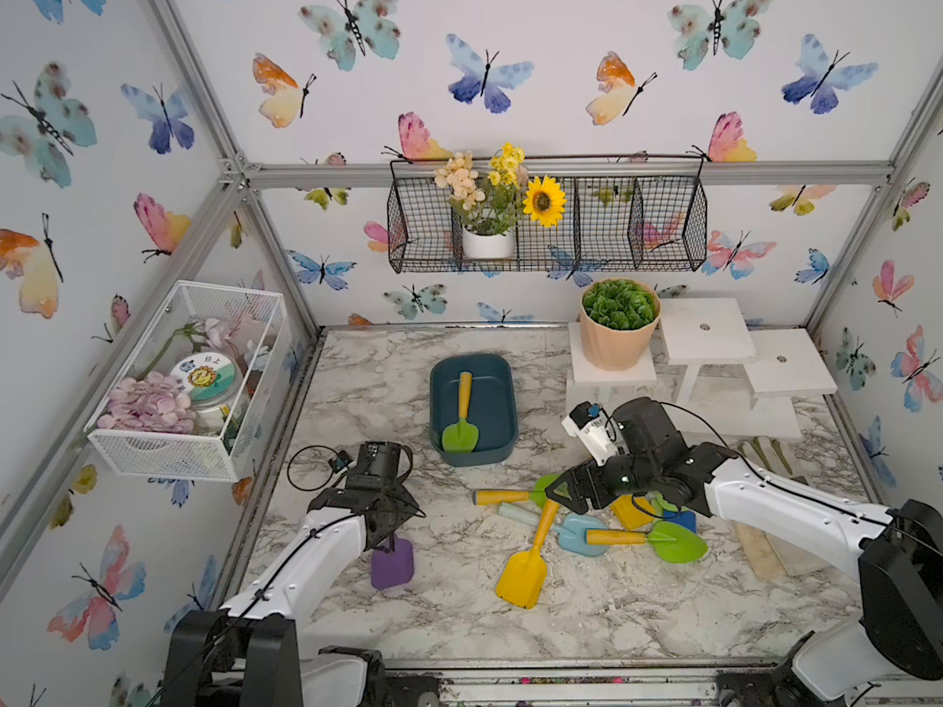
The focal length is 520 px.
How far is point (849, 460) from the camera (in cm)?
101.9
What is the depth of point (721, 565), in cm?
88.8
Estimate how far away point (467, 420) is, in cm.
106.4
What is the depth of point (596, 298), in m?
0.883
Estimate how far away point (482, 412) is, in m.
1.061
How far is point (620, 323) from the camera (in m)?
0.864
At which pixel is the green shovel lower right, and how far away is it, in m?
(674, 541), 0.889 m
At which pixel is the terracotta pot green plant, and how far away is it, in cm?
(619, 316), 85.6 cm
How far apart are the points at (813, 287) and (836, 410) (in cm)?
27.8
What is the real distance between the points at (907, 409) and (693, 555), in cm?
47.5
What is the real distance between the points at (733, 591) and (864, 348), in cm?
59.6
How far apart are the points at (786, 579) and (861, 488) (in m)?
0.253
